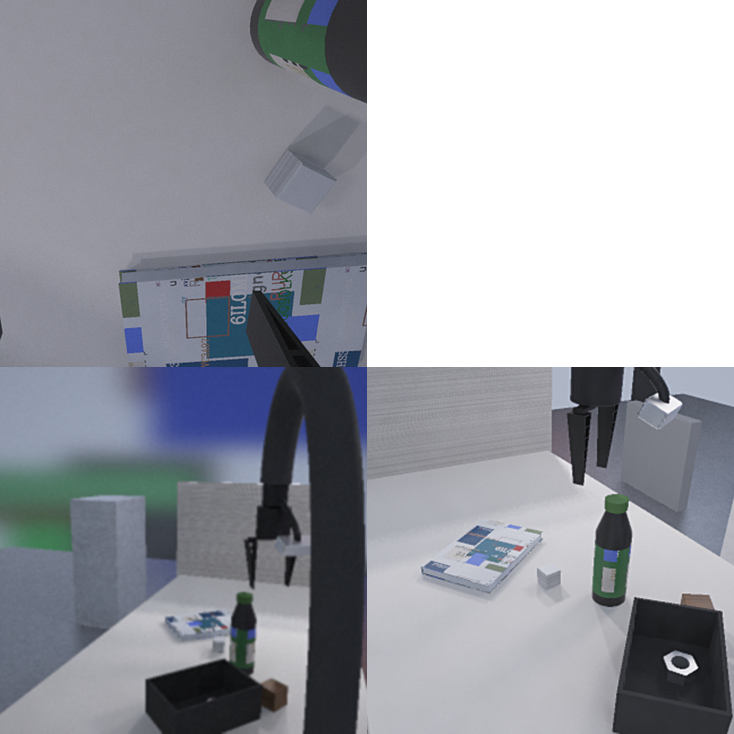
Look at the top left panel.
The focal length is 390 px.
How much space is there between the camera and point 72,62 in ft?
0.701

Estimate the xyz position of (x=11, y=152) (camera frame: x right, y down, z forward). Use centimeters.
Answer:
(-10.6, -2.0, 23.0)

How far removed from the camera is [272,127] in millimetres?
246

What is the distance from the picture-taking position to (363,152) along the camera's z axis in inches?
10.27

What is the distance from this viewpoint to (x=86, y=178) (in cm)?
24.4

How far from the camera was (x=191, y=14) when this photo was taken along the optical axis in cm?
21.3

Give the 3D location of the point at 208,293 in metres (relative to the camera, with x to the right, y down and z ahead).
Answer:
(0.017, 0.076, 0.276)

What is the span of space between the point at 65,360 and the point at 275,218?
0.199 m

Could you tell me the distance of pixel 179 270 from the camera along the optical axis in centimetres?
27.9

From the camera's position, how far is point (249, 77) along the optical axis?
0.231 metres

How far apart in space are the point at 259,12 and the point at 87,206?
151 mm

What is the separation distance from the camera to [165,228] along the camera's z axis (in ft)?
0.875

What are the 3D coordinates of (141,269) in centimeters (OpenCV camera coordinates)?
(-3.0, 6.1, 27.7)

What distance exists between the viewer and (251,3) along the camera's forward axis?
0.215 metres

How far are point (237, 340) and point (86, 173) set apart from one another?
0.168 metres
